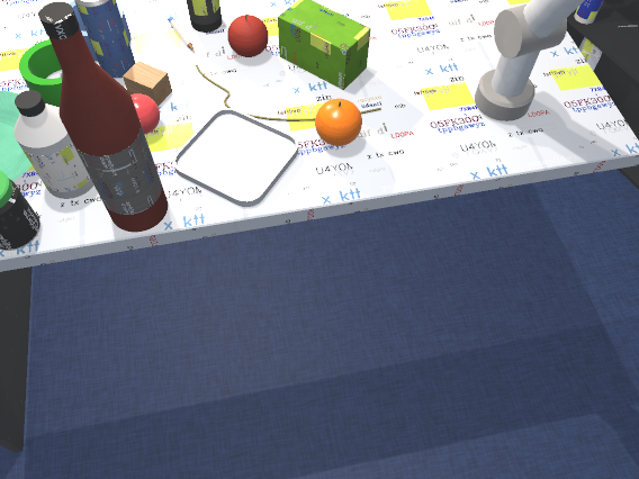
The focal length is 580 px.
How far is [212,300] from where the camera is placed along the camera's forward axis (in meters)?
1.552

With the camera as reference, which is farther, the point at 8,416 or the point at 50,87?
the point at 8,416

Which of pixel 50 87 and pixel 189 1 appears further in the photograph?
pixel 189 1

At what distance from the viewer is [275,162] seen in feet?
2.681

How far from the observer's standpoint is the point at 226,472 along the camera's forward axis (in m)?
1.320

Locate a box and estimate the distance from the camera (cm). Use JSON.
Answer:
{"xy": [323, 42], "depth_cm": 85.1}

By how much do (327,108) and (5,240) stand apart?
44.3 cm

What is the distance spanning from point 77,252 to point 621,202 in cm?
157.2

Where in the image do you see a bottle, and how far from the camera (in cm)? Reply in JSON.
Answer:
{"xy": [50, 146], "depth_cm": 69.9}

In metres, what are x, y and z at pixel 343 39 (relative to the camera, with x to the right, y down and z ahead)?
(0.035, -0.288, 0.847)

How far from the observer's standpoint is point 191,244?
1645 mm

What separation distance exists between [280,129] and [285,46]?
0.160 metres

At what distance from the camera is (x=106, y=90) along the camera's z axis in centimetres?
58.7

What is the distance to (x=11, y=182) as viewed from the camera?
698mm

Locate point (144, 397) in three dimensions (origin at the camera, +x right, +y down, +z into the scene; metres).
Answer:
(-0.425, 0.384, 1.409)

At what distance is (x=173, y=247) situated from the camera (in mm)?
1638

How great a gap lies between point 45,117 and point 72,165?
7.3cm

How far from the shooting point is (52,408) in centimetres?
139.1

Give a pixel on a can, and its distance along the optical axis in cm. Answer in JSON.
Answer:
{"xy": [105, 27], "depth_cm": 82.5}

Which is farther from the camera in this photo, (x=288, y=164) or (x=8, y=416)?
(x=8, y=416)
